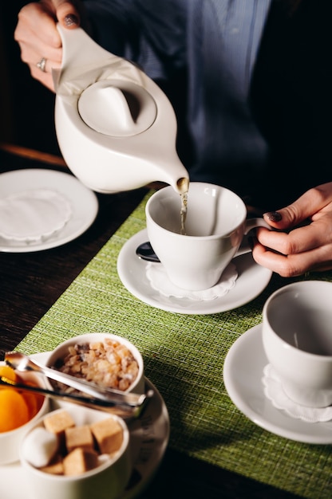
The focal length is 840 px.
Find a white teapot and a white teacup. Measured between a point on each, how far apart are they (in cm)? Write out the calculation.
White teapot: pixel (113, 120), depth ≈ 80.2 cm
White teacup: pixel (201, 233), depth ≈ 87.1 cm
Offset across the image ≈ 13.6 cm
Depth offset = 87.1 - 80.2 = 6.9 cm
Distance = √(offset across the image² + depth offset²) = √(13.6² + 6.9²) = 15.3 cm
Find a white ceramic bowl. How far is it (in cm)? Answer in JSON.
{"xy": [101, 338], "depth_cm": 69.9}
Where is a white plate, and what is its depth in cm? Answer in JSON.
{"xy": [187, 305], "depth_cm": 79.2}
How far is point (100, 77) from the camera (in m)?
0.850
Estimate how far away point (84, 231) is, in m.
0.917
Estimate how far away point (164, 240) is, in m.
0.778
